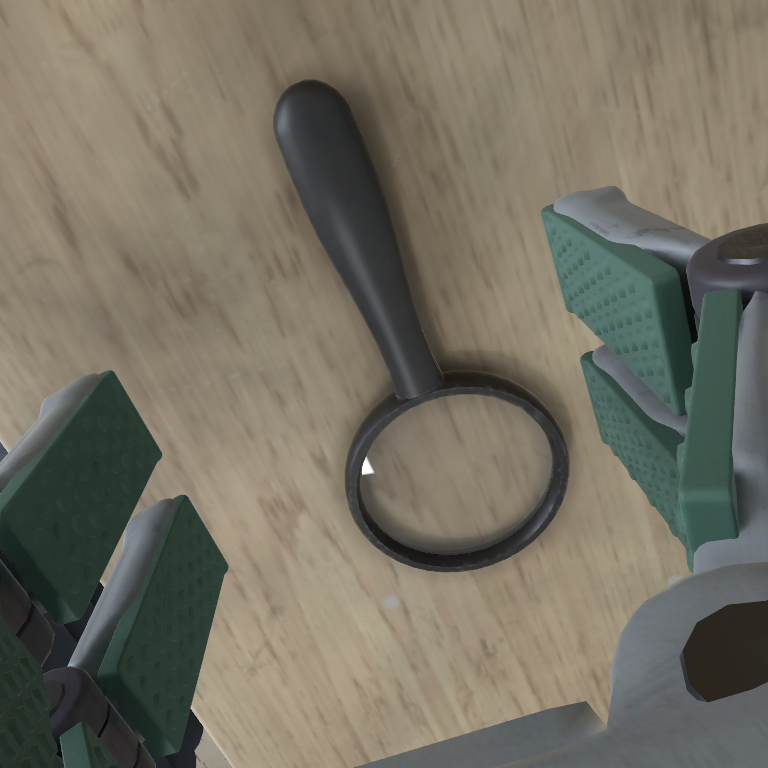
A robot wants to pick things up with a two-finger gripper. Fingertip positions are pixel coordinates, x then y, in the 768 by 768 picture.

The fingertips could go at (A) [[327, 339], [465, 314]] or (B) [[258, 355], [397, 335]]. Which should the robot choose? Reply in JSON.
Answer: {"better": "A", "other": "finger_hits_object"}

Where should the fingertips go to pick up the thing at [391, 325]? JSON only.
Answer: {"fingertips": [[345, 363], [512, 337]]}

